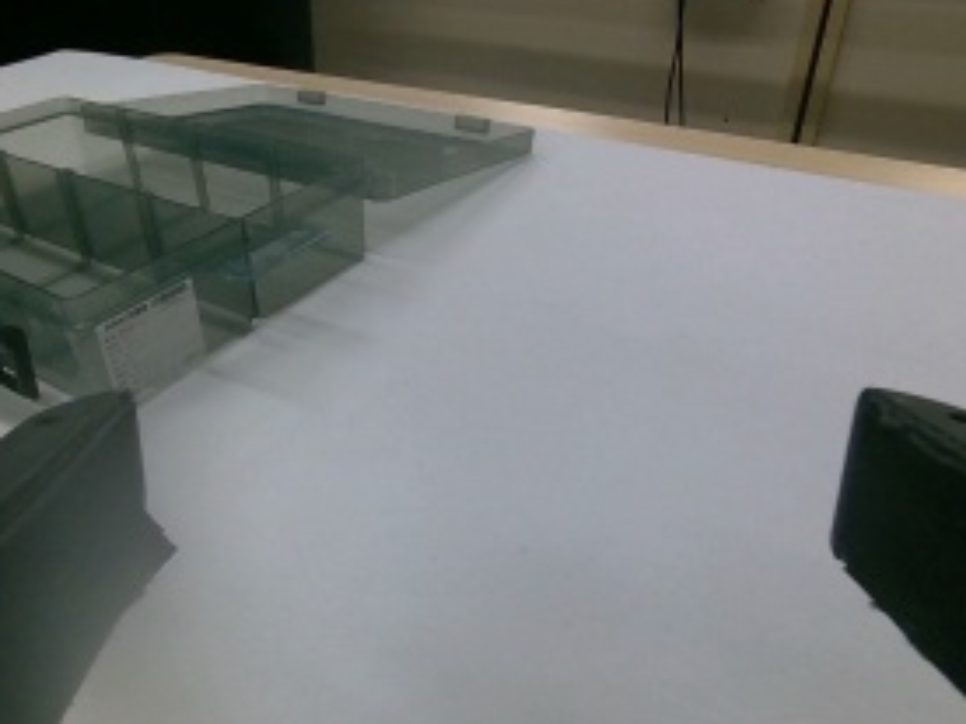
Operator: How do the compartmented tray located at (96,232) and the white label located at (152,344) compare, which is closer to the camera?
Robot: When the compartmented tray located at (96,232) and the white label located at (152,344) are compared by distance to the camera, the closer is the white label.
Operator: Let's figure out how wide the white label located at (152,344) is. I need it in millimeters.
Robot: The width across the white label located at (152,344) works out to 31 mm.
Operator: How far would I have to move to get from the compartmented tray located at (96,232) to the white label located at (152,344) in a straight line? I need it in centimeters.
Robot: The compartmented tray located at (96,232) and the white label located at (152,344) are 9.6 cm apart.
